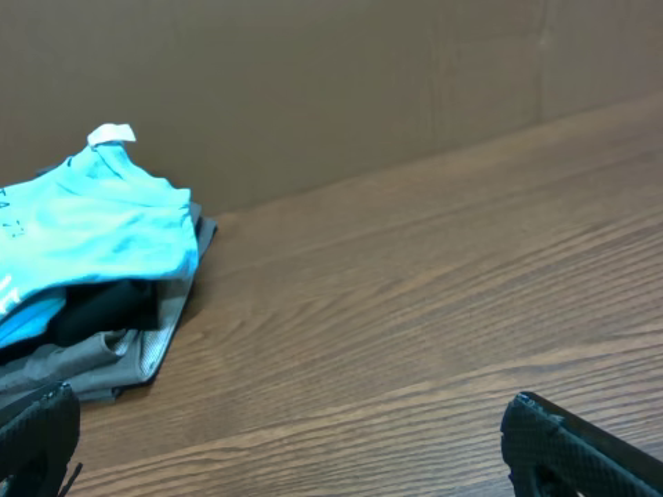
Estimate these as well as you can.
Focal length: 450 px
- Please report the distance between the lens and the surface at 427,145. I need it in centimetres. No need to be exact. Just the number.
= 61
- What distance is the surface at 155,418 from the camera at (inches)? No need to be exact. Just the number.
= 13
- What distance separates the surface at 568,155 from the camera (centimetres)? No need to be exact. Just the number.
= 53
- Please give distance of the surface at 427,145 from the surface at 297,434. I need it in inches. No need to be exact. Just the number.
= 17
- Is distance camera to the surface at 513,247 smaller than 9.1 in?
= No.
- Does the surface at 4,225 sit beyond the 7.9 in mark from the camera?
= Yes.
